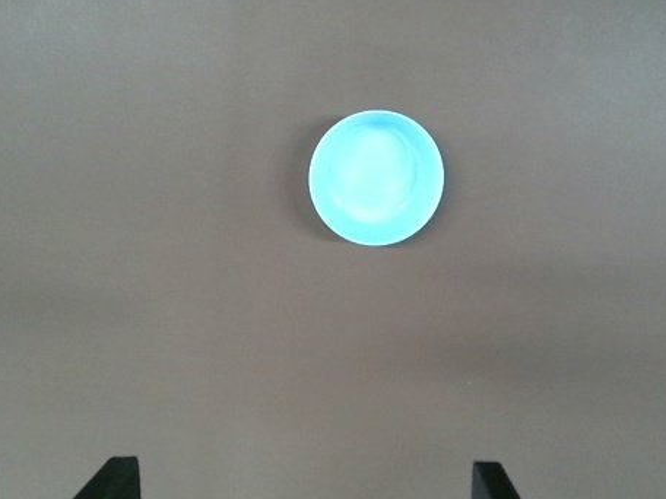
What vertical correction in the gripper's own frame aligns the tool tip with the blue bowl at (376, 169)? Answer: up by 10.8 centimeters
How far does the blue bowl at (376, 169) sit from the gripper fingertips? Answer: 40.2 centimeters
